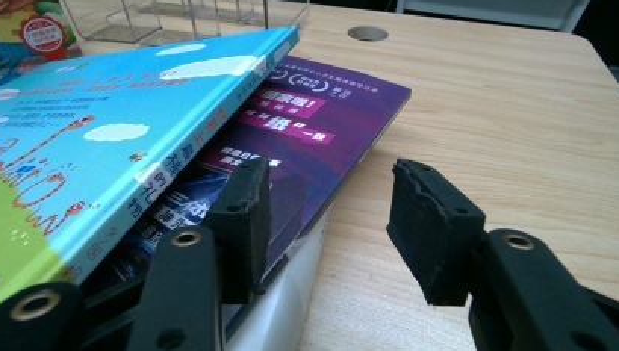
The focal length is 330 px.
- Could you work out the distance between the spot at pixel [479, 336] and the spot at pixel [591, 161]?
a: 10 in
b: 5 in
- a: 10 in
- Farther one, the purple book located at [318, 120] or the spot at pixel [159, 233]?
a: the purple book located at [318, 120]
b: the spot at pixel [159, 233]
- a: the purple book located at [318, 120]
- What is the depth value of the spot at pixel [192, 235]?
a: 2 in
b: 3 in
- b: 3 in
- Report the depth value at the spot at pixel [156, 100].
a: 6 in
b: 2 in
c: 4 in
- a: 6 in
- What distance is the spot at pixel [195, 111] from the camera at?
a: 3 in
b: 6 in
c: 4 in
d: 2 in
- b: 6 in
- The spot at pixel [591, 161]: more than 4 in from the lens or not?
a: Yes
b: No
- a: Yes
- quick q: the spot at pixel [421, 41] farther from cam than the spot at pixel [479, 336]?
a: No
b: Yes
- b: Yes
